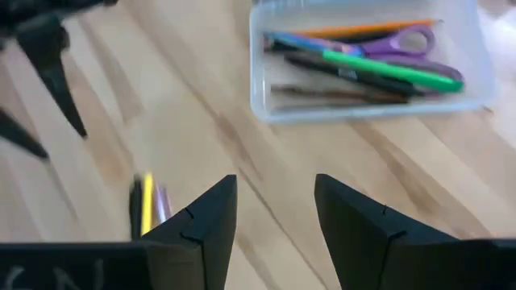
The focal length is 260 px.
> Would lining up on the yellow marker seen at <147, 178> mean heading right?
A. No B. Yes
A. No
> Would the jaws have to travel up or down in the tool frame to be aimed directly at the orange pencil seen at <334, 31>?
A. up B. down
A. up
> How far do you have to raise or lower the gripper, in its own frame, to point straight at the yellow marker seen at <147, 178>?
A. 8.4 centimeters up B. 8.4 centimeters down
B. 8.4 centimeters down
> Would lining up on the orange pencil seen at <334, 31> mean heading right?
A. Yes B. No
A. Yes
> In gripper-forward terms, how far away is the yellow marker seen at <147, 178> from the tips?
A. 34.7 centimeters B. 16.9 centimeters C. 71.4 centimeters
B. 16.9 centimeters
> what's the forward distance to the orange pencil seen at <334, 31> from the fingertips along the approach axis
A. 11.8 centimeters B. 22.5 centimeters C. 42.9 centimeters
B. 22.5 centimeters
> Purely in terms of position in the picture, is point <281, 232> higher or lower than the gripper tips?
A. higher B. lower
B. lower
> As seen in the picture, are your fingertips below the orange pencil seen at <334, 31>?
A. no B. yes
B. yes
